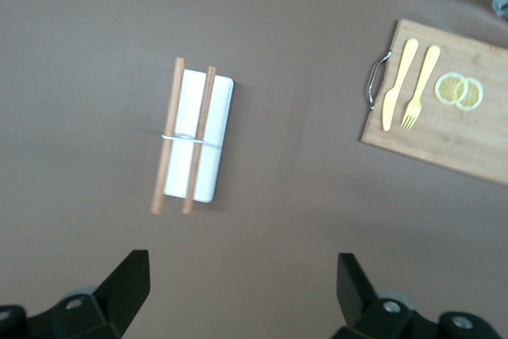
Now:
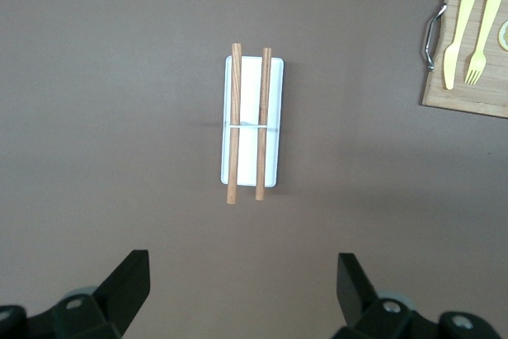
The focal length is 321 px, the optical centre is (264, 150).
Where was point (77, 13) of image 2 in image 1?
[36, 4]
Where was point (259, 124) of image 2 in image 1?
[195, 139]
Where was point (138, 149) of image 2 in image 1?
[78, 147]
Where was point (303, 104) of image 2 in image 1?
[248, 125]
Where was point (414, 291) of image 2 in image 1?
[335, 323]
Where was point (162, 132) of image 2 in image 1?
[105, 133]
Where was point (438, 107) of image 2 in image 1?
[375, 146]
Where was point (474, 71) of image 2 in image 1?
[410, 116]
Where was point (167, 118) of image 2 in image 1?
[113, 120]
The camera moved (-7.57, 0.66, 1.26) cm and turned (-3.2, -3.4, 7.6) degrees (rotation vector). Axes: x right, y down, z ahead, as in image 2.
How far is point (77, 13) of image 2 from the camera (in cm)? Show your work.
Same point in image 1: (36, 4)
Lens distortion: small
With the camera's turn undone = (36, 4) rotated by (3.2, 3.4, -7.6) degrees = (41, 18)
Parallax in x = 41 - 77 = -36 px
Pixels from centre = 41 - 264 = -223 px
Depth = (focal length * move right - pixels from centre * move ahead) / parallax = (321 * (-7.57) - (-223) * 1.26) / (-36) = (-2429.97 - (-280.98)) / (-36) = -2148.99 / (-36) = 59.7 cm
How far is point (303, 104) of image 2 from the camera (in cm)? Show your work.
Same point in image 1: (248, 125)
Lens distortion: small
With the camera's turn undone = (248, 125) rotated by (3.2, 3.4, -7.6) degrees = (263, 108)
Parallax in x = 263 - 303 = -40 px
Pixels from centre = 263 - 264 = -1 px
Depth = (focal length * move right - pixels from centre * move ahead) / parallax = (321 * (-7.57) - (-1) * 1.26) / (-40) = (-2429.97 - (-1.26)) / (-40) = -2428.71 / (-40) = 60.7 cm
